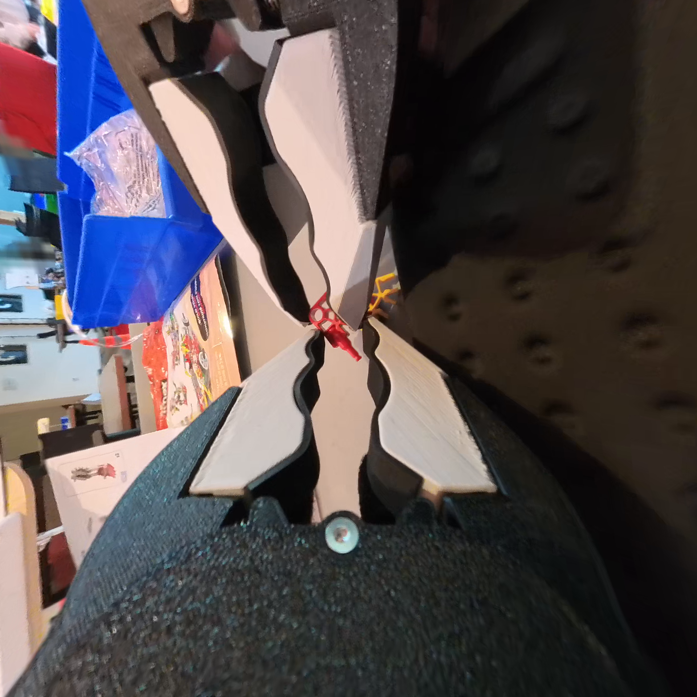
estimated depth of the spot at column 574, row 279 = 0.087 m
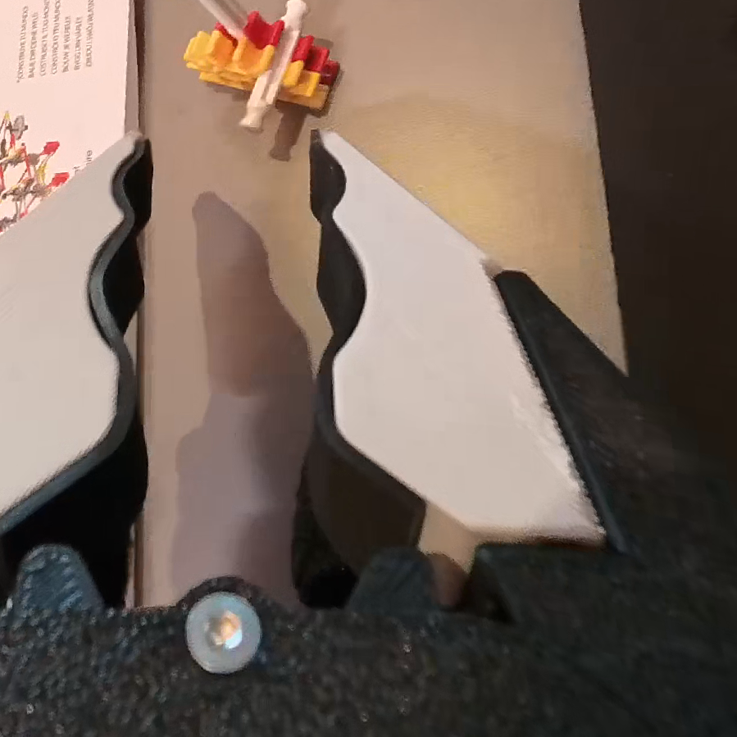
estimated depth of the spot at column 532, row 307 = 0.094 m
